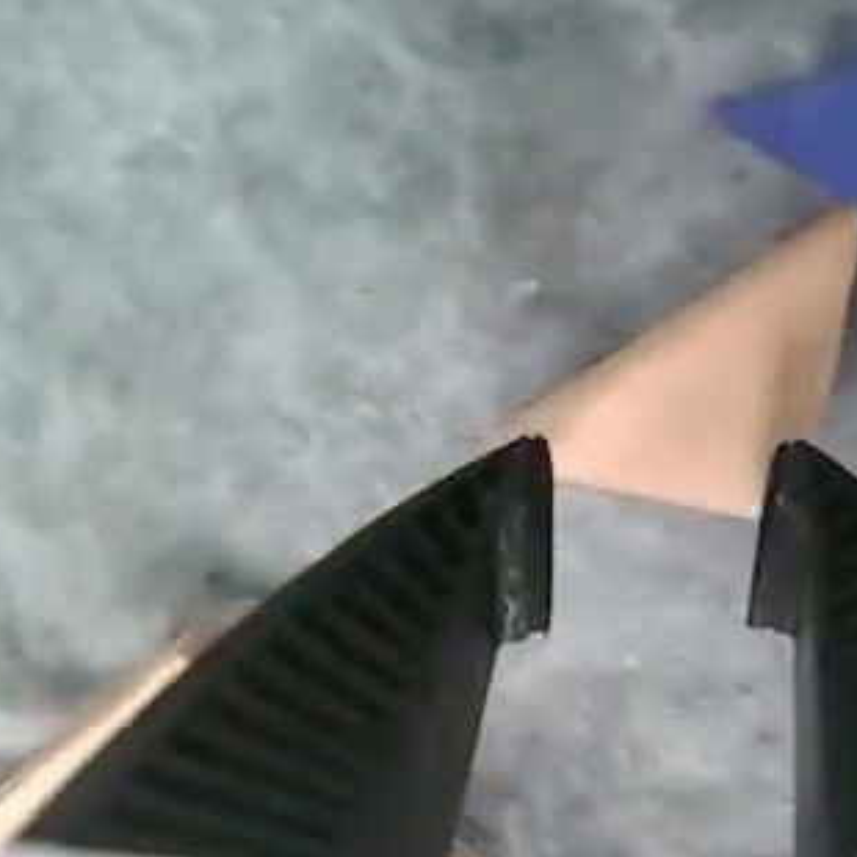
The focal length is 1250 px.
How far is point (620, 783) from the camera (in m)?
0.15
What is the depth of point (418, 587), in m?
0.10
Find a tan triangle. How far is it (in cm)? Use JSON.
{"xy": [678, 421], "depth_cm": 12.7}
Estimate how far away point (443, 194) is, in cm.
13.1
